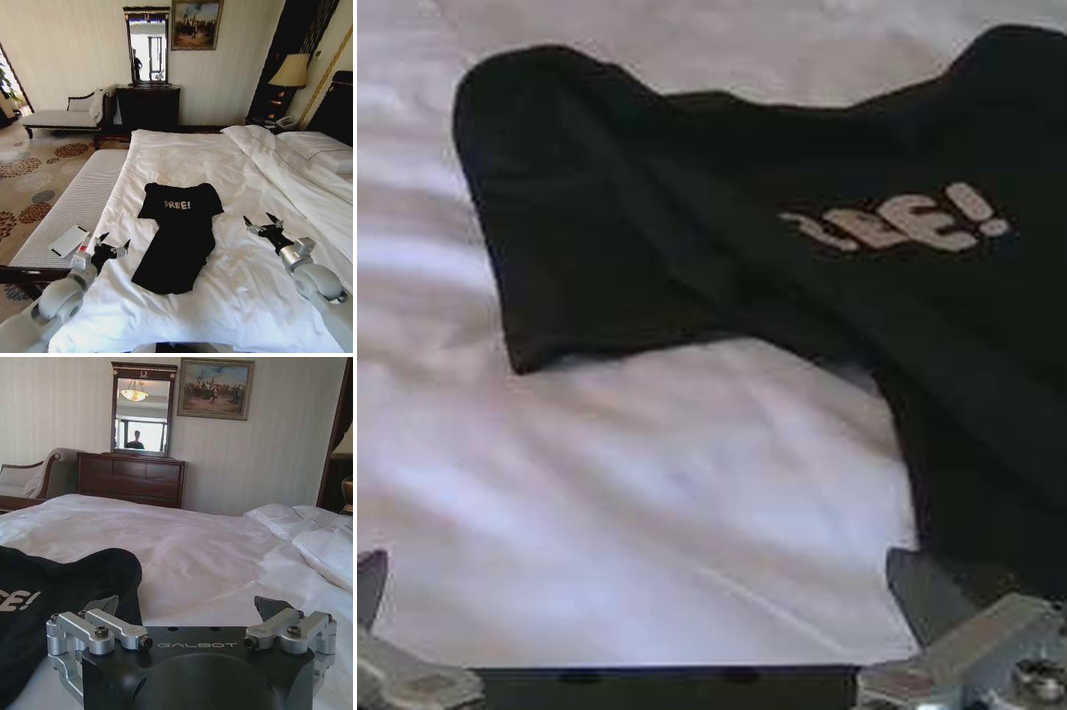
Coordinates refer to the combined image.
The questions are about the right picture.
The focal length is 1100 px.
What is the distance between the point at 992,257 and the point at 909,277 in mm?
69

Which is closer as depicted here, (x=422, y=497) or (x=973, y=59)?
(x=422, y=497)

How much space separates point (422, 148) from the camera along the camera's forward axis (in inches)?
26.90

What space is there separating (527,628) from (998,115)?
532 millimetres

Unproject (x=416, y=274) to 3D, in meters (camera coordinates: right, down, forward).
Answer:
(-0.148, -0.040, 0.535)

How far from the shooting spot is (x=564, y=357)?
0.446 meters

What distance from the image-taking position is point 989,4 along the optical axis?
1.015m

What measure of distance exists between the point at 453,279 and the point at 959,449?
26.3cm

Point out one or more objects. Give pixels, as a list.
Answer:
- fabric [1020, 310]

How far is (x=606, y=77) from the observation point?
0.607m

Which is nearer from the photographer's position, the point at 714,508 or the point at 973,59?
the point at 714,508

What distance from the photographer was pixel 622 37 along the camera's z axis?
0.939m

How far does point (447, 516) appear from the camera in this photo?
36.4 cm

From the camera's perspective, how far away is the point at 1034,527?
355 millimetres

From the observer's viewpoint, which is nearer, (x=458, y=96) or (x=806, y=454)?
(x=806, y=454)

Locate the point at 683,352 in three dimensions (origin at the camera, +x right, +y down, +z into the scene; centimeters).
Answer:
(-1.2, -0.1, 44.5)

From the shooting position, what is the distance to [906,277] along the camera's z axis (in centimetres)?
54.8

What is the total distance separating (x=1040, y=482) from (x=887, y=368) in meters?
0.080
